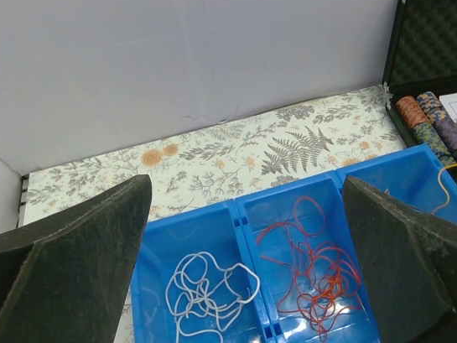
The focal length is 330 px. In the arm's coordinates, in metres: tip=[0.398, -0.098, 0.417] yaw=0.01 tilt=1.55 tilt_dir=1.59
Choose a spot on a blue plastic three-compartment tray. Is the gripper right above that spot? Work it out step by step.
Blue plastic three-compartment tray: at (224, 229)
Going straight down, the gripper lands at: (257, 316)
Offset right in the picture ~ -0.050 m
Offset up in the picture ~ 0.128 m
Picture right, in the arm's axes = (cos(yaw), sin(yaw)) = (cos(0.01), sin(0.01)) = (1.000, 0.010)
Picture up, in the arm's axes = (-sin(yaw), cos(yaw)) = (-0.010, 1.000)
Move = offset right * picture right + offset up * picture up = -0.050 * (1.000, 0.010) + 0.128 * (-0.010, 1.000) = (-0.051, 0.128) m
New position = tip + move = (0.398, -0.098) + (-0.051, 0.128) = (0.347, 0.030) m
Length of the move = sqrt((-0.051)**2 + 0.128**2) = 0.138 m
Lined up (within 0.02 m)? 0.138 >= 0.02, so no
